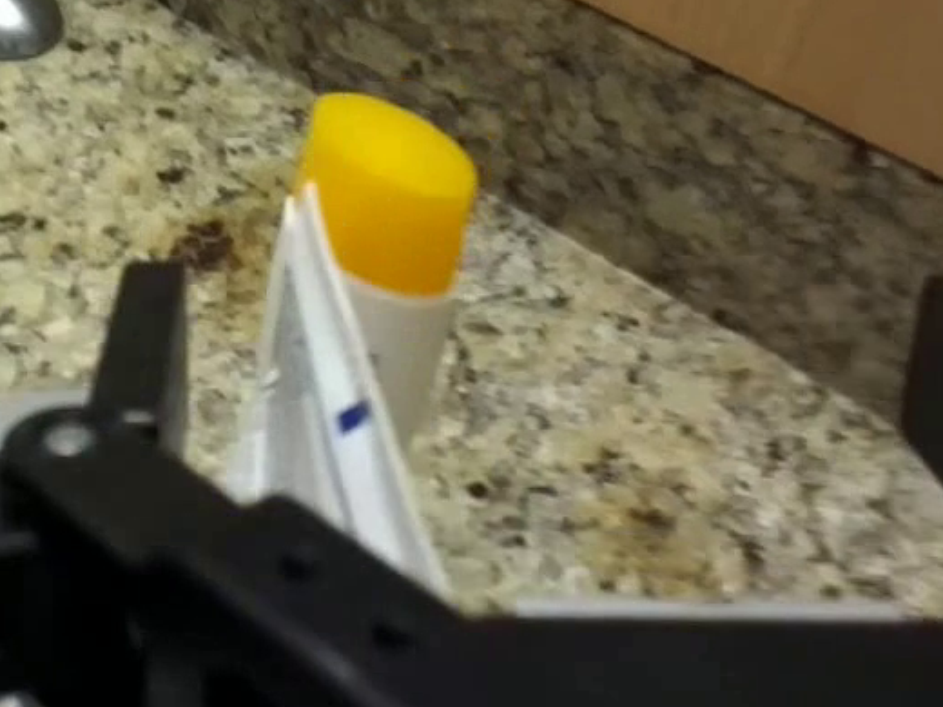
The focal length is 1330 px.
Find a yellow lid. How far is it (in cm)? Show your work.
Pixel: (390, 169)
Edge pixels: (362, 280), (404, 109)
Size in pixels = √((404 − 362)² + (280 − 109)²) = 176 px
Actual size ≈ 3.4 cm
Distance from the camera = focal length × actual size / size in pixels = 1330 × 3.4 / 176 = 25.7 cm
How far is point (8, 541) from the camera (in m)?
0.111
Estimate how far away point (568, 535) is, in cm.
33.3
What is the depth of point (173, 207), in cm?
40.2
